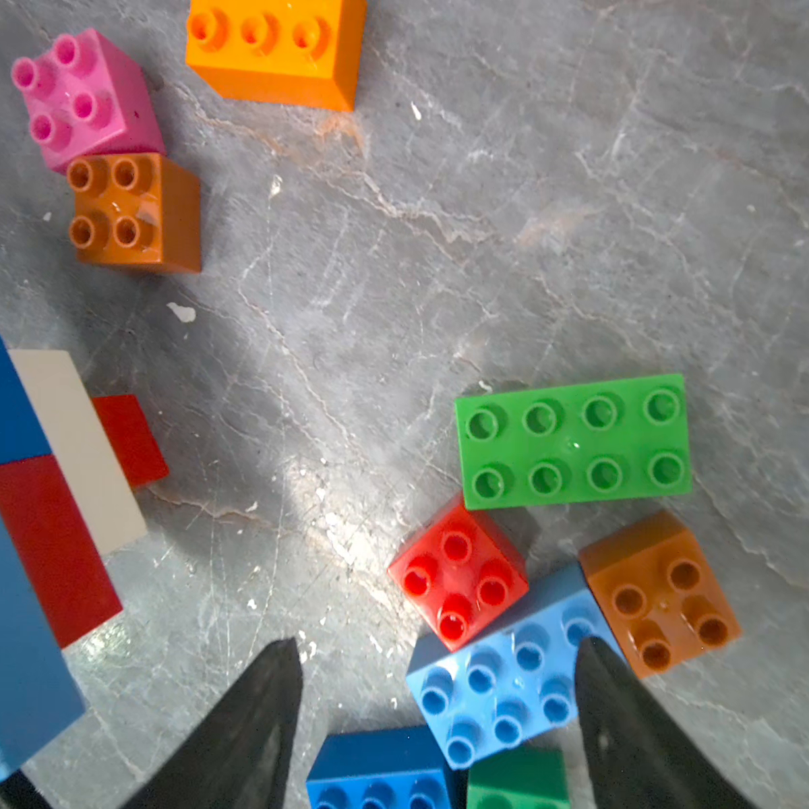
> Reading the image from left to right, which do you come to first, the pink brick at pixel (81,85) or the long blue brick at pixel (495,692)?
the pink brick
> From the viewpoint of someone facing the lens, which side is the pink brick at pixel (81,85) on when compared to the long blue brick at pixel (495,692), left or right?
right
> After a quarter turn clockwise of the image, which of the green brick at pixel (593,442) or the long blue brick at pixel (495,692) lies closer to the left edge?
the long blue brick
> To get the green brick at pixel (593,442) more centred, should the arm rotate the camera a bit left?
no
